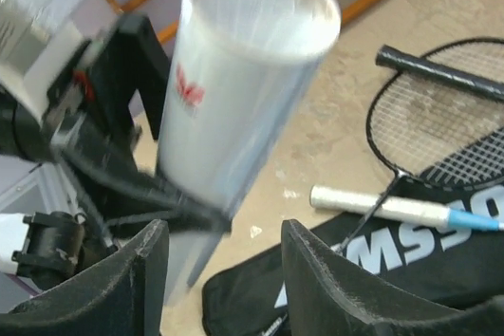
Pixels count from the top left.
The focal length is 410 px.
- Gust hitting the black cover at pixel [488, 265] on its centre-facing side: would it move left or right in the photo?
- right
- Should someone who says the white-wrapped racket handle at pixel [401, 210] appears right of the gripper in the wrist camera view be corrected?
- no
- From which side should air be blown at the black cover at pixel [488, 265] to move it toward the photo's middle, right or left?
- right
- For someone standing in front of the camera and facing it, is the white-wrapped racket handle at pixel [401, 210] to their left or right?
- left
